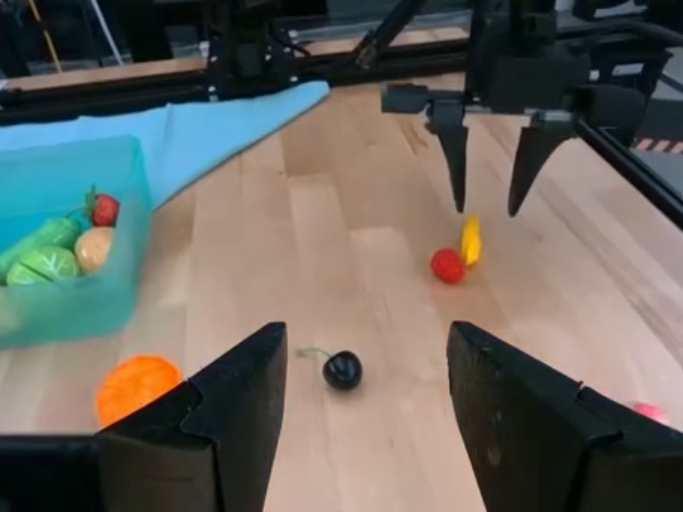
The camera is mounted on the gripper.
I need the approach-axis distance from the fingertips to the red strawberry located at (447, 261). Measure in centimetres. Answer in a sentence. The forward offset of the red strawberry located at (447, 261) from the gripper's fingertips along the tool axis is 25.2cm.
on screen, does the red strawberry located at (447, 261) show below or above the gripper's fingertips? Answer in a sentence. The red strawberry located at (447, 261) appears above the gripper's fingertips in the photo.
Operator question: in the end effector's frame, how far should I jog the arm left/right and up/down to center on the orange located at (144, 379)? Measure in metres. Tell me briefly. The gripper should go 0.117m left and 0.107m down.
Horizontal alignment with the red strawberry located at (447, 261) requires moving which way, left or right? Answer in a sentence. The red strawberry located at (447, 261) is positioned to the gripper's right.
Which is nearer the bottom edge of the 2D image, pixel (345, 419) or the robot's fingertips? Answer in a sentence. Pixel (345, 419) is closer to the bottom edge than the robot's fingertips.
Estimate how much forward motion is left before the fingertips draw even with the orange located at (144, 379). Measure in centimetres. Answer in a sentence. The approach-axis offset between the TCP and the orange located at (144, 379) is 14.4cm.
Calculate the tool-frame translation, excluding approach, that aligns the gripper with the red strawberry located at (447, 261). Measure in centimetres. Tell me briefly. Shift 8.1cm right and 7.3cm down.
